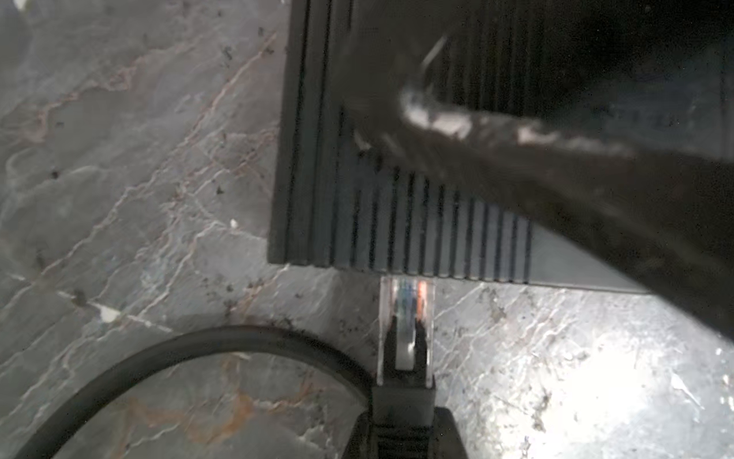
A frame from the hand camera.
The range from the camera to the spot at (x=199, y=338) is 102 mm.
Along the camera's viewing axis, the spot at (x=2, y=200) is 105 mm out.
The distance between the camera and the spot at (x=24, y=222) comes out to 105 mm.
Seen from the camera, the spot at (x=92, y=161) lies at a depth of 104 mm.
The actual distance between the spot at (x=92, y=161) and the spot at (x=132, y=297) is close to 34 mm.
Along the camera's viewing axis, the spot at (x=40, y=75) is 105 mm out.
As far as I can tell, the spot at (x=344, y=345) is 101 mm from the camera.
